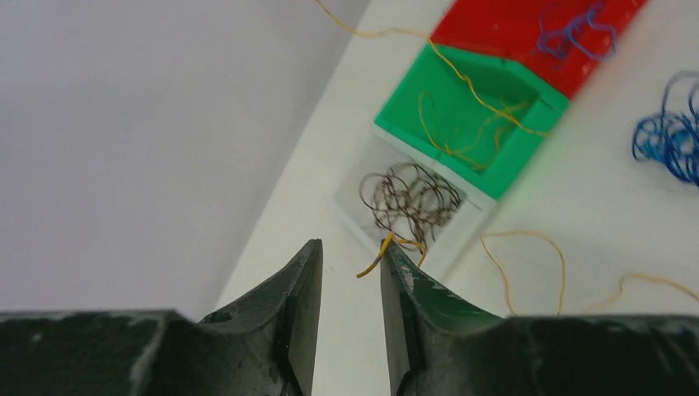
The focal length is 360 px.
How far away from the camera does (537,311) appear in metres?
0.331

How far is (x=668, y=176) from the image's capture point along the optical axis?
0.982ft

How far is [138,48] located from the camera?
54.3 cm

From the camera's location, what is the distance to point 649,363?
0.030m

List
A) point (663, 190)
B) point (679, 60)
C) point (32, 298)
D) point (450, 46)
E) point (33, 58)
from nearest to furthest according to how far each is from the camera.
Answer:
point (663, 190), point (679, 60), point (450, 46), point (33, 58), point (32, 298)

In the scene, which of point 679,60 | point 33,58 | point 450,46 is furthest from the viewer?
point 33,58

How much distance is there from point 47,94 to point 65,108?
0.025 meters

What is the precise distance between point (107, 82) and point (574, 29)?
2.036ft

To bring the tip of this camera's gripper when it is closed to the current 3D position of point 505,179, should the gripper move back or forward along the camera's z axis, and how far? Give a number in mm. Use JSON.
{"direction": "forward", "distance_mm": 213}

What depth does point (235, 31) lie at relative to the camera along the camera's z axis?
24.36 inches

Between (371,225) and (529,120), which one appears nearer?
(529,120)

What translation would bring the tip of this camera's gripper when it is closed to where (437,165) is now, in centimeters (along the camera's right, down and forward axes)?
(8.6, -5.3, 22.0)

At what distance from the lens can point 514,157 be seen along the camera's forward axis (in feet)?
1.181

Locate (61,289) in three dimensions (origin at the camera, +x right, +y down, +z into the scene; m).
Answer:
(-0.479, 0.148, 0.574)

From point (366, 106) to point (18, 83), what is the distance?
493mm

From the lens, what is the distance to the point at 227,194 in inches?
27.41

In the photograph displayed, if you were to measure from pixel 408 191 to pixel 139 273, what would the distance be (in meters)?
0.509

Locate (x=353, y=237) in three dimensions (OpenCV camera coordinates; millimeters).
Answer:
(-4, 56, 526)

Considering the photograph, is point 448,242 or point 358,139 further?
point 358,139

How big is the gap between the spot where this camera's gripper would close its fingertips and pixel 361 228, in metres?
0.276

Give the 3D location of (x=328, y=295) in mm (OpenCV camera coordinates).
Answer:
(-40, 141, 520)

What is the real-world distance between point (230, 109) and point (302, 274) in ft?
2.038

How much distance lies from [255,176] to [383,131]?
36.8cm

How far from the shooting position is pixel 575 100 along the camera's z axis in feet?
1.224

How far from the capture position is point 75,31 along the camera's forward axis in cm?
49.6

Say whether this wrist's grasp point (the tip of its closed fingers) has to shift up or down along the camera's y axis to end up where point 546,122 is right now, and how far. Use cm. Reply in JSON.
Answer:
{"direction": "up", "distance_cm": 9.5}

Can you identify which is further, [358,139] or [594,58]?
[358,139]
